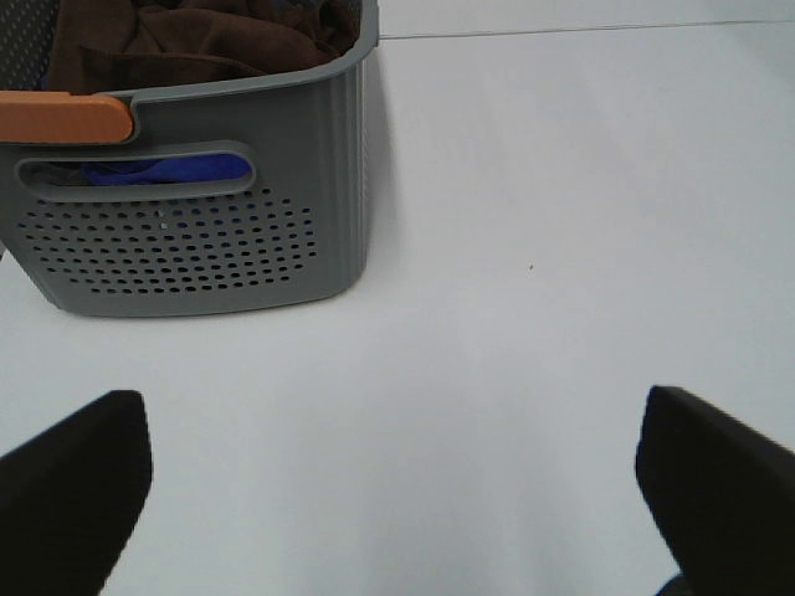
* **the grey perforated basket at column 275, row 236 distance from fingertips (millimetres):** 279
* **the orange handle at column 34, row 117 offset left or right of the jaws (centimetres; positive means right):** -16.7
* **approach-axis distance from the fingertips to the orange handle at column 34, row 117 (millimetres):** 199
